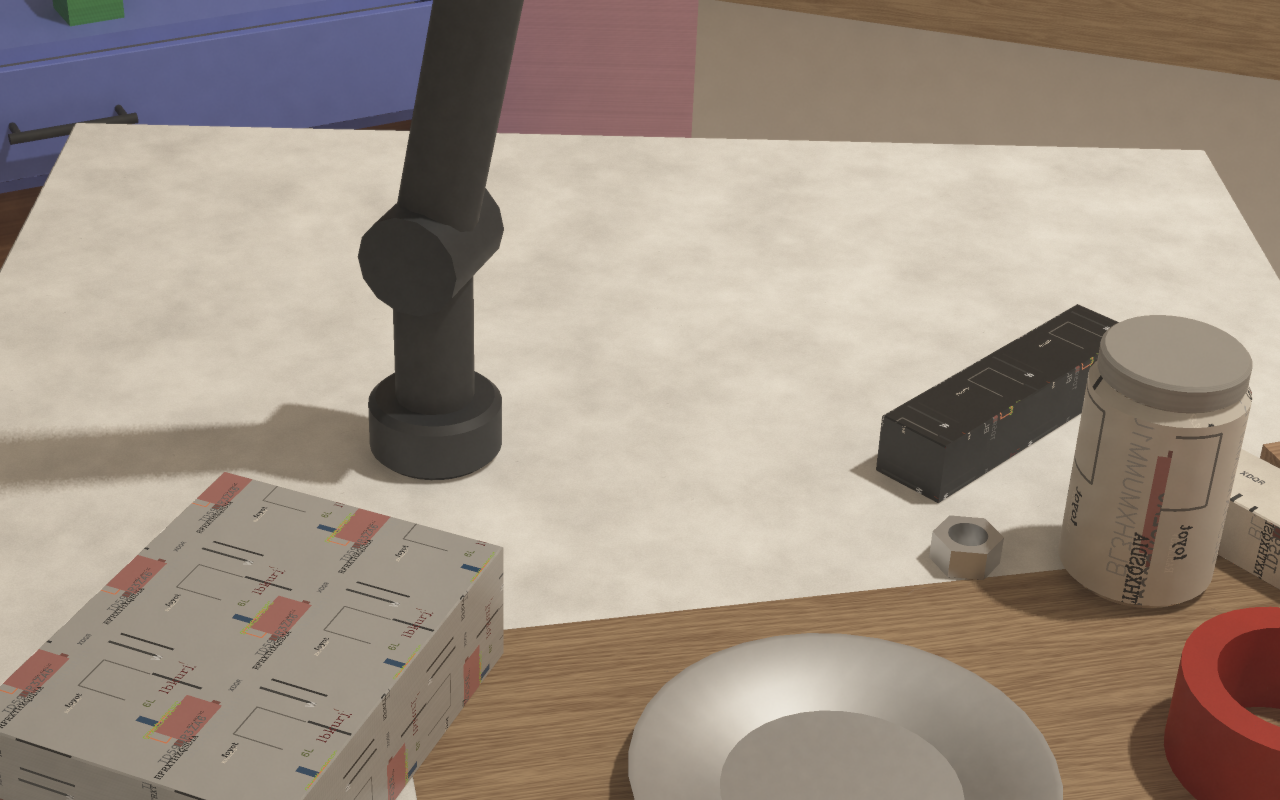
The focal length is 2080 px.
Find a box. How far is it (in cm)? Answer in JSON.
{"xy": [992, 407], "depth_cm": 114.8}
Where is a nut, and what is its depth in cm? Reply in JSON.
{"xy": [966, 547], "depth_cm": 106.9}
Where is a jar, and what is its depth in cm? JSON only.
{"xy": [1155, 460], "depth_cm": 100.6}
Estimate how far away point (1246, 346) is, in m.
1.29
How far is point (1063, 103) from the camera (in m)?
3.72
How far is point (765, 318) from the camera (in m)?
1.30
